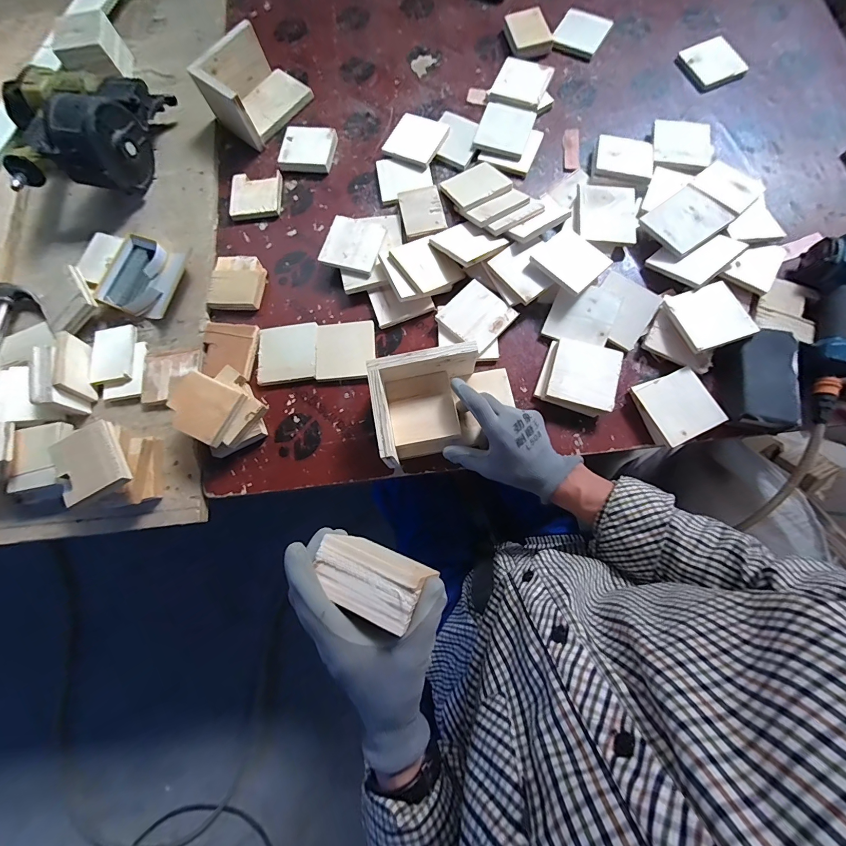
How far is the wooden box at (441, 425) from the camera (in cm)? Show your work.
Opposite edges: (398, 354), (398, 473)
Actual size ≈ 15.7 cm
Size in pixels = 473 - 354 = 119 px
Focal length ≈ 370 px
Distance from the camera = focal length × actual size / size in pixels = 370 × 15.7 / 119 = 48.8 cm
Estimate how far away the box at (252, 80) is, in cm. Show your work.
Opposite edges: (210, 46), (284, 127)
Actual size ≈ 19.6 cm
Size in pixels = √((284 - 210)² + (127 - 46)²) = 110 px
Distance from the camera = focal length × actual size / size in pixels = 370 × 19.6 / 110 = 65.9 cm
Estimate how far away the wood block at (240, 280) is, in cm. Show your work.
Opposite edges: (210, 283), (266, 283)
Actual size ≈ 9.3 cm
Size in pixels = 266 - 210 = 56 px
Distance from the camera = focal length × actual size / size in pixels = 370 × 9.3 / 56 = 61.4 cm
